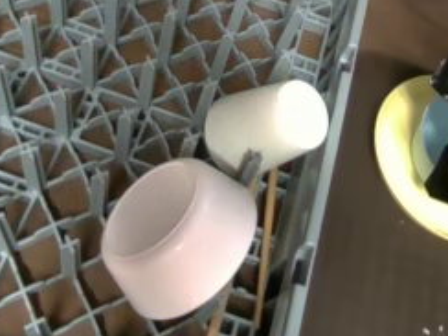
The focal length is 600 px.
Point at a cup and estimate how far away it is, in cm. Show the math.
Position in the image: (179, 234)
Opposite edges: (124, 290), (234, 180)
Apparent size = √((234 - 124)² + (290 - 180)²) = 156 px
Real size ≈ 10.7 cm
Depth = focal length × real size / apparent size = 600 × 10.7 / 156 = 41.2 cm
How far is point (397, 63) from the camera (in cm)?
66.3
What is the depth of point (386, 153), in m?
0.59
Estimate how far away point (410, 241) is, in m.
0.56
